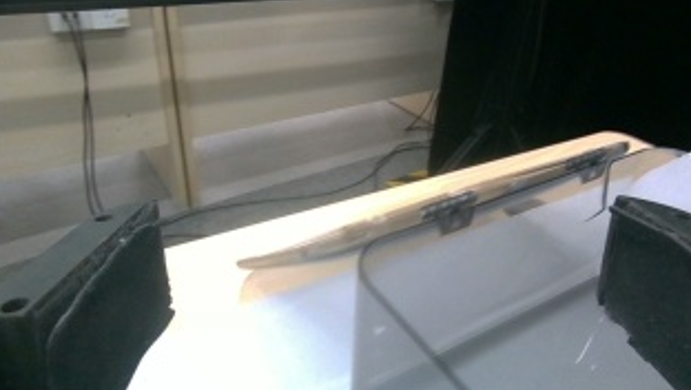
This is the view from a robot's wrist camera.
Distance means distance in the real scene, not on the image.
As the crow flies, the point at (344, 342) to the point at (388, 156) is 171.1 cm.
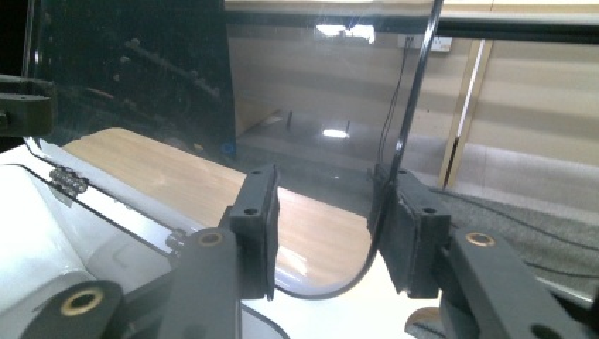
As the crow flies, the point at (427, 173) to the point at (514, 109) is 47.2 cm.
